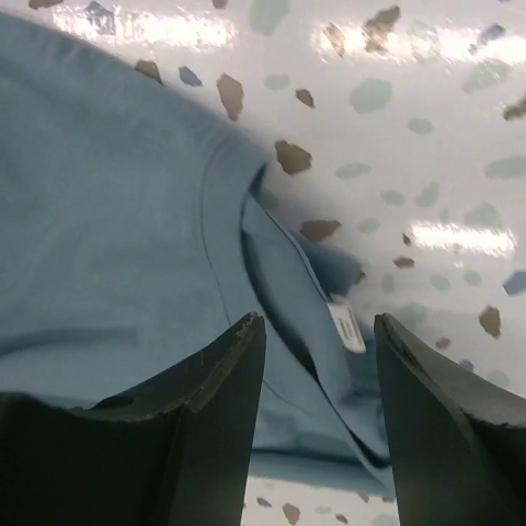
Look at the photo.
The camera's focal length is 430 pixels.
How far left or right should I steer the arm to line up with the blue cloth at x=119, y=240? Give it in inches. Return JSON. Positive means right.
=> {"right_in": -4.3}
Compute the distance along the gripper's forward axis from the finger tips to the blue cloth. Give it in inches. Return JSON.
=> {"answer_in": 3.2}
